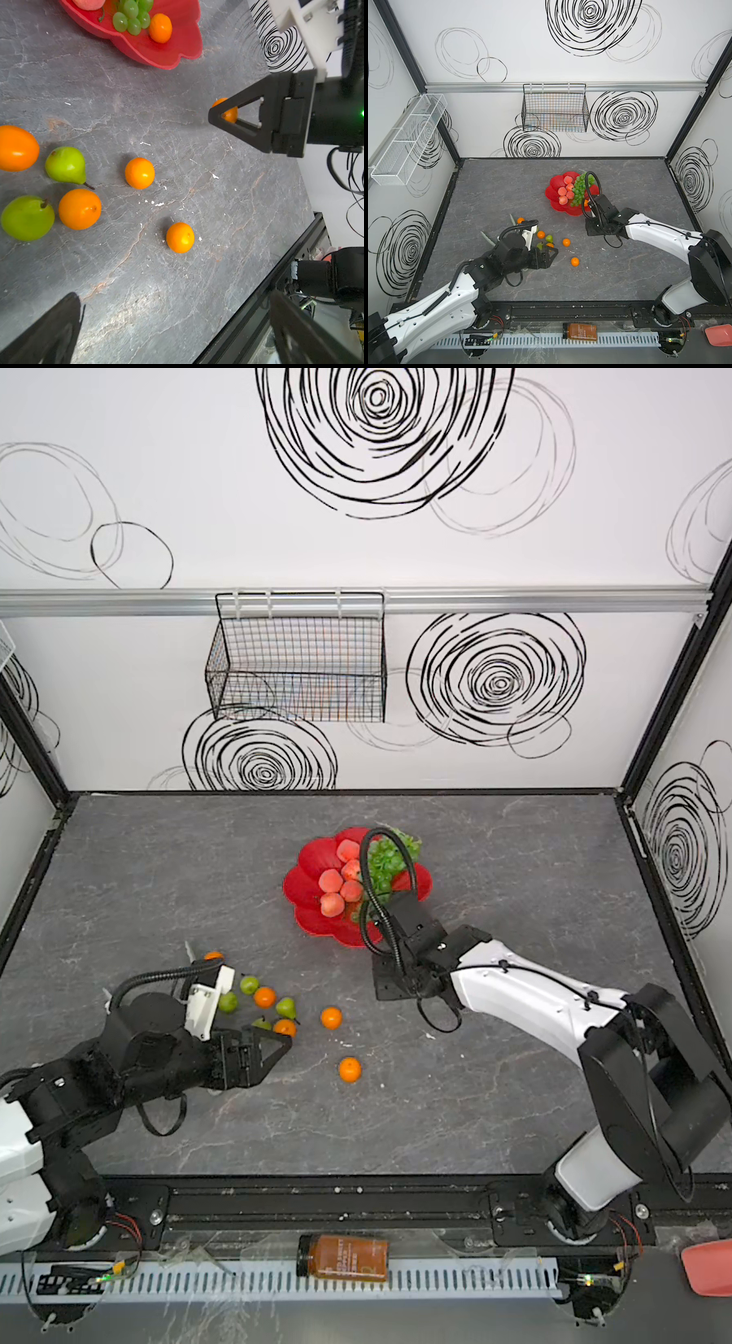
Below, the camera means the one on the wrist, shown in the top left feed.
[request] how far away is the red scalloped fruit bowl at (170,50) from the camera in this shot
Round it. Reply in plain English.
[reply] The red scalloped fruit bowl at (170,50) sits 29 cm from the camera.
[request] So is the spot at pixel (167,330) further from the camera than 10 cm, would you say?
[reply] yes
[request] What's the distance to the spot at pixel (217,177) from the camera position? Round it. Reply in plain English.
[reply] In this image, the depth of the spot at pixel (217,177) is roughly 34 cm.
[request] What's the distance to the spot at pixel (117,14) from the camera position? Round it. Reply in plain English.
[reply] As far as I can tell, the spot at pixel (117,14) is 25 cm from the camera.
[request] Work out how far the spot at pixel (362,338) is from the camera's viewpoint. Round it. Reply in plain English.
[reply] The distance between the camera and the spot at pixel (362,338) comes out to 62 cm.
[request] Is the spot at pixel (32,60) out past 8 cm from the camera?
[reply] yes
